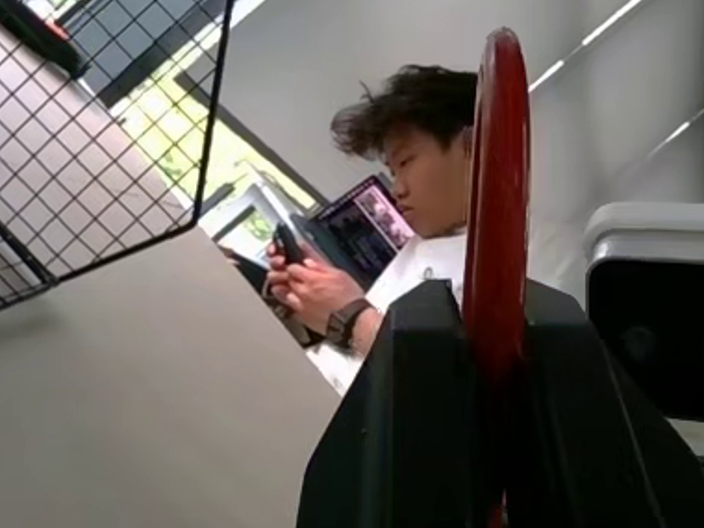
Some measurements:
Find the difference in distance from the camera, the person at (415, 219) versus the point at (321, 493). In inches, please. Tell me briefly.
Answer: 36.7 inches more distance.
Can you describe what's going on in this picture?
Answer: A tilted indoor view shows a dark-haired person in a white top looking down at something dark held in their hands, with a screen behind them. A black wire grid hangs at the upper left near a bright window, and a pale surface fills the lower left. In the foreground, dark gripper parts and an upright, glossy red piece block some of the view.
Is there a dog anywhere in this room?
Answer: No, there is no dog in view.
